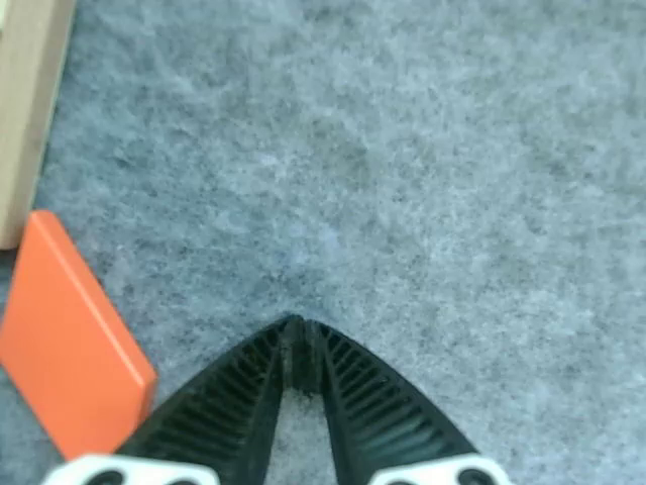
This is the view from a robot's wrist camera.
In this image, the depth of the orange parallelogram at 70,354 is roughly 11.4 cm.
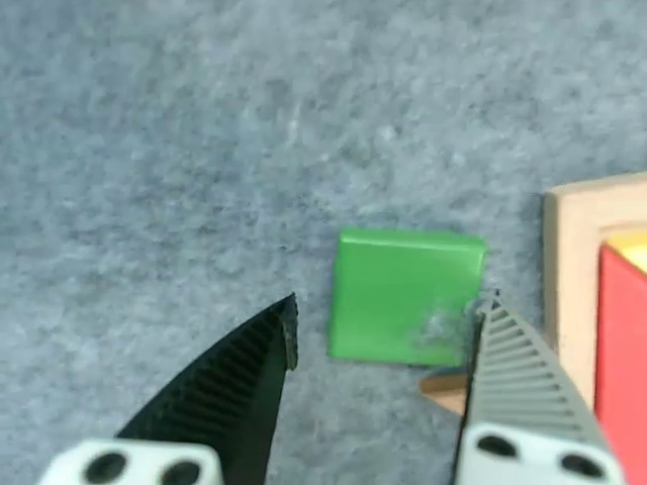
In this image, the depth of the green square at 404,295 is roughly 11.4 cm.
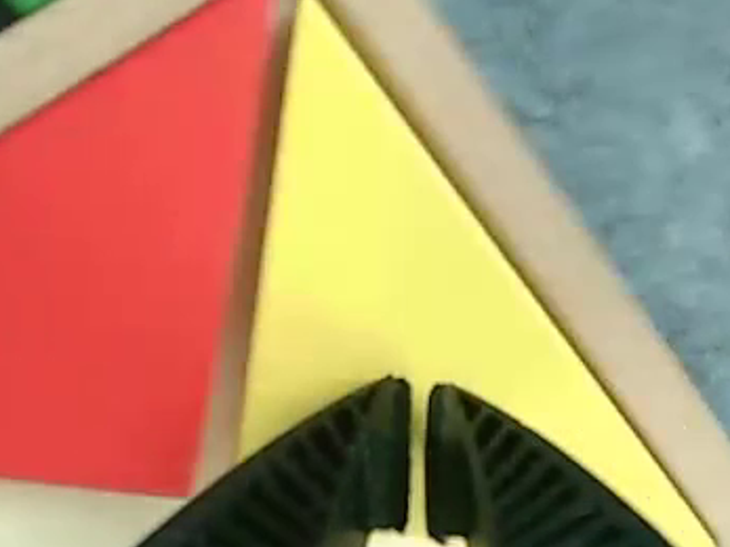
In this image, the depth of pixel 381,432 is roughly 11.4 cm.
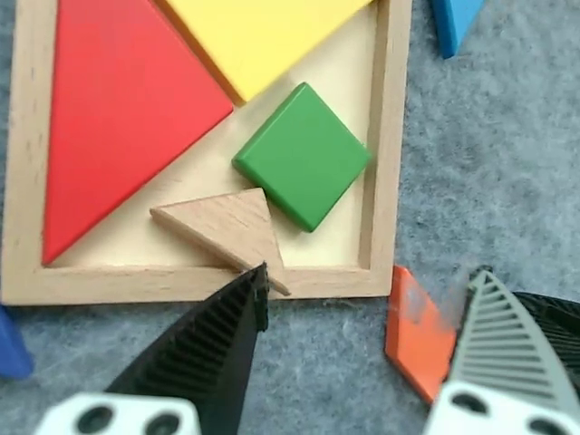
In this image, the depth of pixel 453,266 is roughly 17.1 cm.
